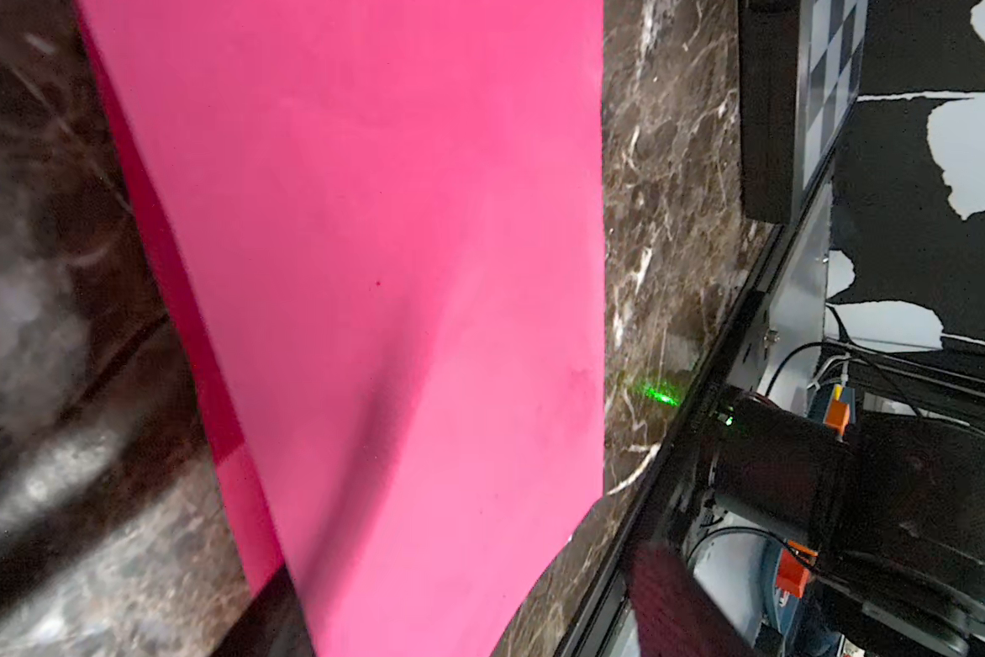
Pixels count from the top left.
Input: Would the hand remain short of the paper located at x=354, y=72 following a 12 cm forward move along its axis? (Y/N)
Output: N
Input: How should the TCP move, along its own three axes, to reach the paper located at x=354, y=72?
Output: left: 0.024 m, then up: 0.067 m, then forward: 0.056 m
